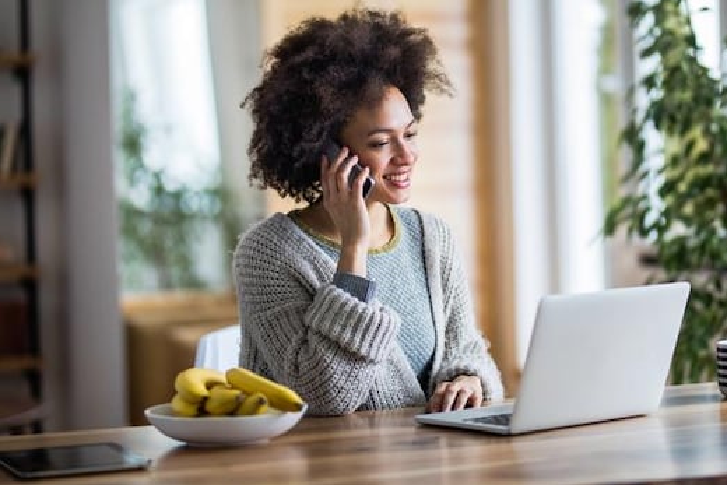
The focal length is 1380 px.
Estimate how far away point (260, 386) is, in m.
2.11
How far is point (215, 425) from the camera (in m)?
2.06
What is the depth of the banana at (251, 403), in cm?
208.2
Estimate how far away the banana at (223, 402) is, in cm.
209.8
